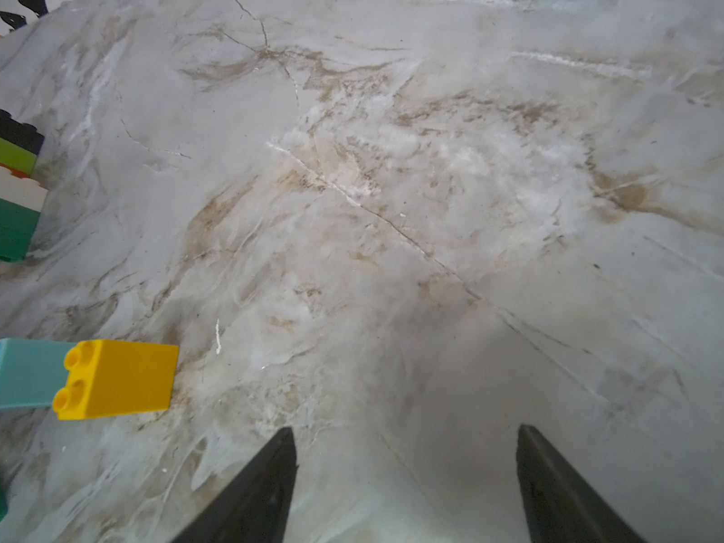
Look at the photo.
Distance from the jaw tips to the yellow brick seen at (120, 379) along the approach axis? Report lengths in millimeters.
For the fingertips to be even with the yellow brick seen at (120, 379), the arm must advance 41 millimeters.
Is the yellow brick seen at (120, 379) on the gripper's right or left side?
To grasp the yellow brick seen at (120, 379), the jaws have to slide left.
